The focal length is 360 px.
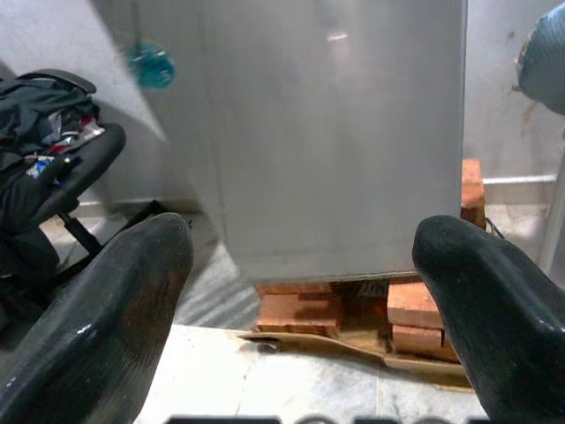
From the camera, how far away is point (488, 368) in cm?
7.2

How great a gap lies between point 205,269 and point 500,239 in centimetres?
121.0

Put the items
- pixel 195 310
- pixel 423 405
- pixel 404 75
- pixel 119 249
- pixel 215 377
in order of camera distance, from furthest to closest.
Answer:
1. pixel 195 310
2. pixel 215 377
3. pixel 423 405
4. pixel 404 75
5. pixel 119 249

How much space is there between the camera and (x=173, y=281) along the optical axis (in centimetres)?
8.7

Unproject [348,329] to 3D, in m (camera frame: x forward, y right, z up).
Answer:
(0.908, 0.166, -0.290)

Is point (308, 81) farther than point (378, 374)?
No

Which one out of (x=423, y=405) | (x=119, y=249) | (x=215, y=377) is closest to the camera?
(x=119, y=249)

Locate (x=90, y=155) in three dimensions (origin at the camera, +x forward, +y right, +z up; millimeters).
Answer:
(1003, -540, 167)

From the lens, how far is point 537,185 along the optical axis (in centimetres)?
97.0

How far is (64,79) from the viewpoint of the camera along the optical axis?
105.5 centimetres

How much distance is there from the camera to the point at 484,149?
0.961 m

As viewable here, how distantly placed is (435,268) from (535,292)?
0.027 m

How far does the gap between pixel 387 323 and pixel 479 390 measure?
87.5cm

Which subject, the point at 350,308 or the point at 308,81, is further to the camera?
the point at 350,308

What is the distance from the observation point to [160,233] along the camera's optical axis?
3.25 inches

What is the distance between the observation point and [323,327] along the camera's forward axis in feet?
2.881

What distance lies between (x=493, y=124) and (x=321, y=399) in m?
0.800

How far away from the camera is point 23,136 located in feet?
3.029

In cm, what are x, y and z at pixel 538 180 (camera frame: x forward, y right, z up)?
(96.3, 69.7, 9.5)

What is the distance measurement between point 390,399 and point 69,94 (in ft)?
3.853

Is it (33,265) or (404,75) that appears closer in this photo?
(404,75)

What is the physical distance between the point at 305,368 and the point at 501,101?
81.5 cm

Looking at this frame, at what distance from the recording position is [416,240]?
0.328ft
